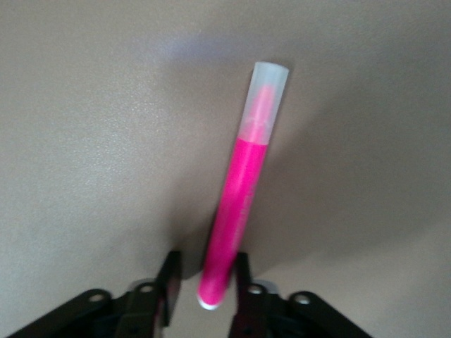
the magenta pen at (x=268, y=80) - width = 15mm
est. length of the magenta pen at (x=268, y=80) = 136mm
